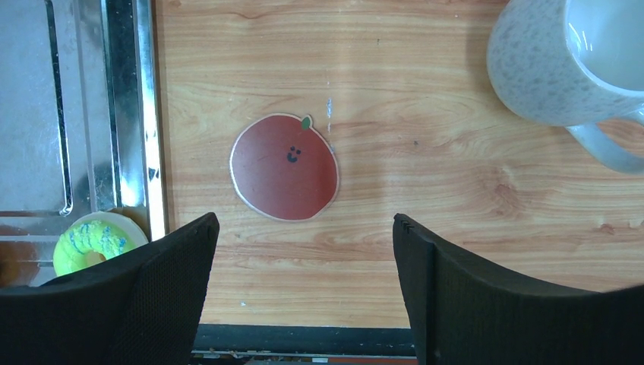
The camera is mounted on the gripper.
To move the white mug toward the frame edge it is already nearest, should the wrist yaw right or left?
(A) left
(B) right
(A)
Suppose a half-photo thumbnail must include the white mug. Which half, left or right, should it show?
(A) left
(B) right
(B)
